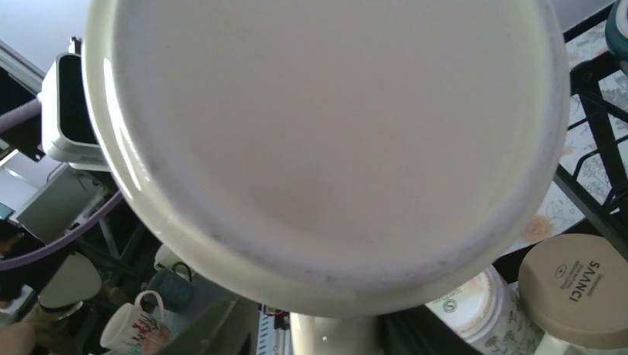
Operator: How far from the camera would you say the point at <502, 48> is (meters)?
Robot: 0.078 m
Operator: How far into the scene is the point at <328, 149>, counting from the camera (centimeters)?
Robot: 7.1 cm
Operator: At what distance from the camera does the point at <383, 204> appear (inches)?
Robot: 2.7 in
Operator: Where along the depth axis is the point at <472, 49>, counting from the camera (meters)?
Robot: 0.078 m
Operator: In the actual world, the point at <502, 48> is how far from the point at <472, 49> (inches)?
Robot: 0.3 in
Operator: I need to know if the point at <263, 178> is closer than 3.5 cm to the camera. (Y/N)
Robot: N
